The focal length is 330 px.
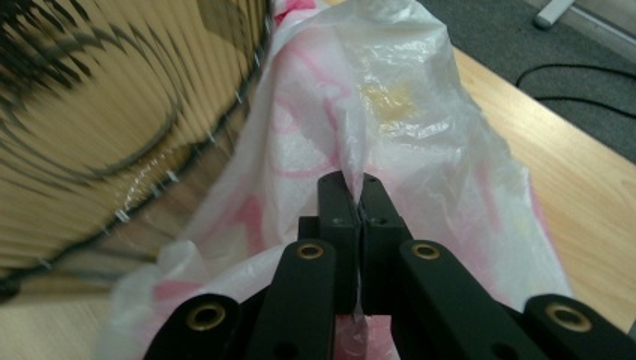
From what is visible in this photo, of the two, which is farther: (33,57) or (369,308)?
(33,57)

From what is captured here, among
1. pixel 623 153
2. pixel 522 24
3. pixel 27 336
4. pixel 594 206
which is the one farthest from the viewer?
pixel 522 24

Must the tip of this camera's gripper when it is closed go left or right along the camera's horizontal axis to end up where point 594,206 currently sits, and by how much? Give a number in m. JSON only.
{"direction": "right", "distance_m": 0.297}

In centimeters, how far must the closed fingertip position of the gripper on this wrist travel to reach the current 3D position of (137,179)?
31.6

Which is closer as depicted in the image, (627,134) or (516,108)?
(516,108)

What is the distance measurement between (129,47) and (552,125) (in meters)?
0.541

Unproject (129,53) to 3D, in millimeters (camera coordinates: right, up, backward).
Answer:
(-242, 163, -417)

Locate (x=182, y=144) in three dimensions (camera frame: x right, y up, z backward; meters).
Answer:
(-0.153, 0.040, -0.369)

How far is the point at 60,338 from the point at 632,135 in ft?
5.286

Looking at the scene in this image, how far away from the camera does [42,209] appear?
1.111 ft

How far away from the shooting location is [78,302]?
12.03 inches

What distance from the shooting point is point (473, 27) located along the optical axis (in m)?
1.301

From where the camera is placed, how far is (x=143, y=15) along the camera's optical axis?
44.2 cm

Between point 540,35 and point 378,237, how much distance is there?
5.310 feet

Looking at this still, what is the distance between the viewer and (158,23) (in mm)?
438

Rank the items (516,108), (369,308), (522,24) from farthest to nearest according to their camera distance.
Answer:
1. (522,24)
2. (516,108)
3. (369,308)

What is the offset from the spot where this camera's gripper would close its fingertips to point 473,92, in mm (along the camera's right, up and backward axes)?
(187, 117, -297)

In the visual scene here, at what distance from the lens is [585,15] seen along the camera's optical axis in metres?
1.344

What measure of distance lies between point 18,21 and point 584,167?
0.680 meters

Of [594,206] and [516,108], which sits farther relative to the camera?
[516,108]

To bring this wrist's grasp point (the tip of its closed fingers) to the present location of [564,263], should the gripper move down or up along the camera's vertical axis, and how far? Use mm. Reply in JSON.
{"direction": "down", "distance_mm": 79}

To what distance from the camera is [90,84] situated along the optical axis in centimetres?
39.8

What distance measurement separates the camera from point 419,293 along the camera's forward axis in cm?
6.0

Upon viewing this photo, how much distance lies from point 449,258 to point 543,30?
5.399ft

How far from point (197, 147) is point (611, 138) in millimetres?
1398

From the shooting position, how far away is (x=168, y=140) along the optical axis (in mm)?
371

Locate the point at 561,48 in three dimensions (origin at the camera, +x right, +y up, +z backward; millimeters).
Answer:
(963, 516, -1275)
